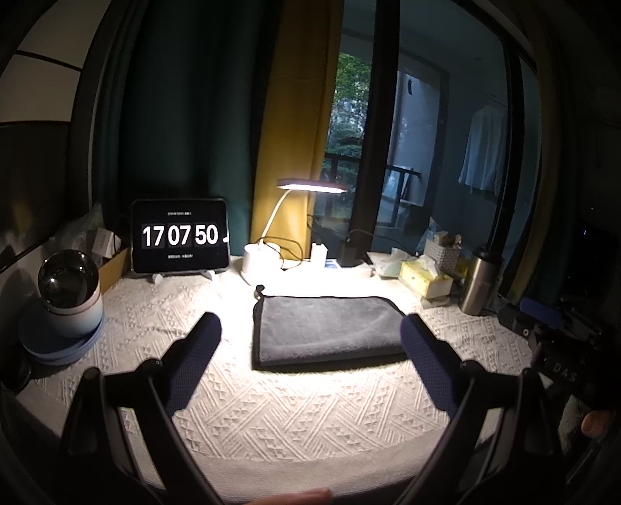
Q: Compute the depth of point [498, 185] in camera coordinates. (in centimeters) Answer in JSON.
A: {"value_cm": 135.7}
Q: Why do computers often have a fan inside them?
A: A fan moves air over the hot parts so they don't overheat.
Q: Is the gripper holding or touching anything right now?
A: No, nothing
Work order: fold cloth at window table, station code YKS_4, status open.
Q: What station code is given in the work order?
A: YKS_4
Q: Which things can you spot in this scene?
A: A folded grey cloth, a lit lamp, a screen showing the time, stacked dishes, a tissue box, a metal bottle, curtains and a window.
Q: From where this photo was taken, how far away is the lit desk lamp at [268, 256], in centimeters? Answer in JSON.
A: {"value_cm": 57.0}
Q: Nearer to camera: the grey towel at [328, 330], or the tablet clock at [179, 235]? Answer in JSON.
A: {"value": "grey towel"}
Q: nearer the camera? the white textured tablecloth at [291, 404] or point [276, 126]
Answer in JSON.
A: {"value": "white textured tablecloth at [291, 404]"}
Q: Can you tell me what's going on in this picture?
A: Two dark gripper jaws reach over a covered table by a window, with a folded grey cloth lying under a lit lamp.
